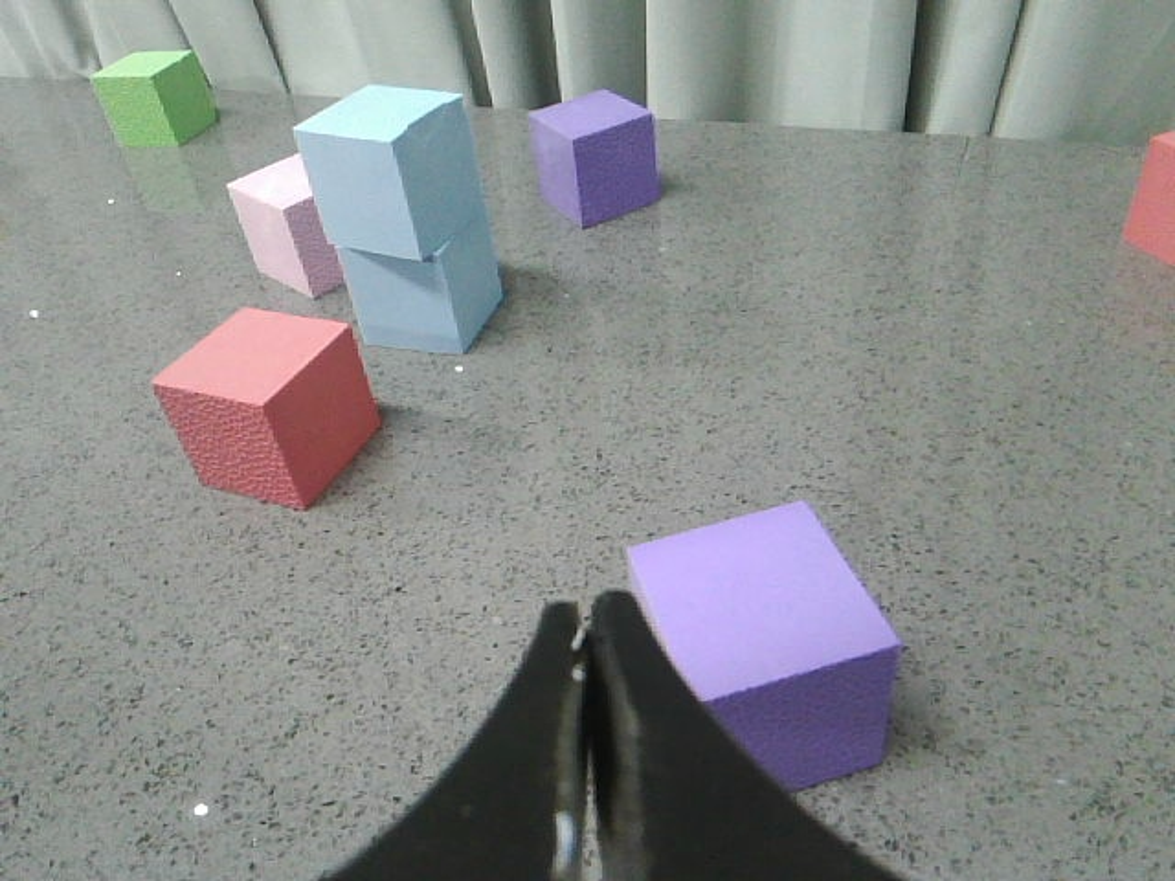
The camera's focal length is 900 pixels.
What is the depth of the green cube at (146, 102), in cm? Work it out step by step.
Physical span ≈ 8.8 cm
Edge pixels: (108, 120), (205, 76)
Span in the image = √((205 - 108)² + (120 - 76)²) = 107 px
Distance from the camera = focal length × physical span / span in the image = 900 × 8.8 / 107 = 74.0 cm
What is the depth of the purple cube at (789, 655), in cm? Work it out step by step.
Physical span ≈ 8.7 cm
Edge pixels: (704, 528), (864, 767)
Span in the image = √((864 - 704)² + (767 - 528)²) = 288 px
Distance from the camera = focal length × physical span / span in the image = 900 × 8.7 / 288 = 27.2 cm
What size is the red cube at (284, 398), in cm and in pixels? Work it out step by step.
Physical span ≈ 9.1 cm
Edge pixels: (197, 468), (355, 343)
Span in the image = √((355 - 197)² + (468 - 343)²) = 201 px
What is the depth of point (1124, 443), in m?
0.382
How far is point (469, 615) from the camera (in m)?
0.346
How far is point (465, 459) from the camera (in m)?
0.417
